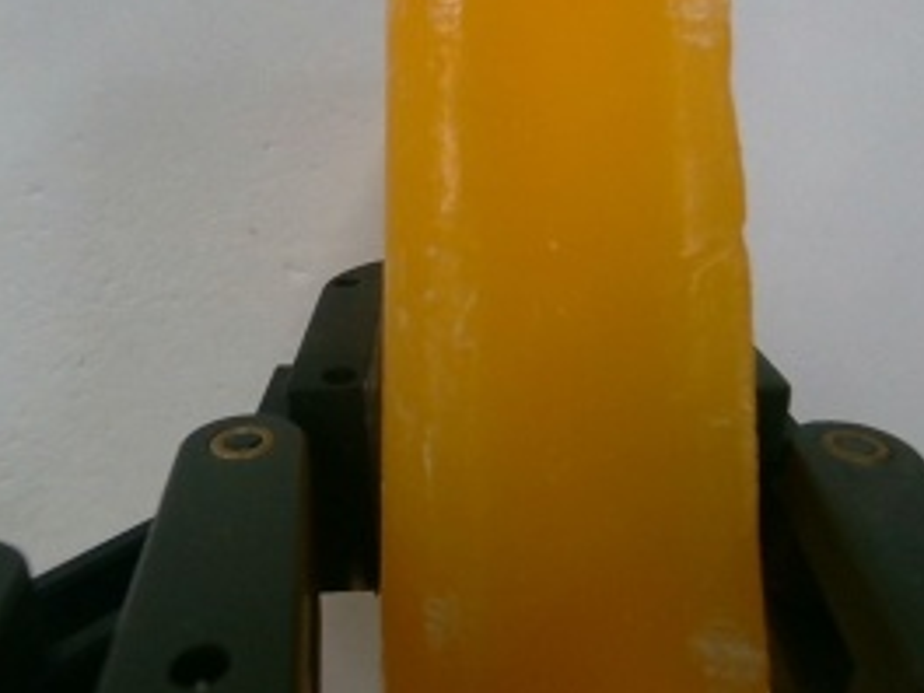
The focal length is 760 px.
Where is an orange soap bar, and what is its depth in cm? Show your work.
Pixel: (575, 607)
Edges: (386, 346), (750, 346)
Apparent size = 750 - 386 = 364 px
True size: about 3.5 cm
Depth = focal length * true size / apparent size = 760 * 3.5 / 364 = 7.3 cm
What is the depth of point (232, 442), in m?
0.078
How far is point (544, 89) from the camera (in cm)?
7.5
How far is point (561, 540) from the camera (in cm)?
6.9
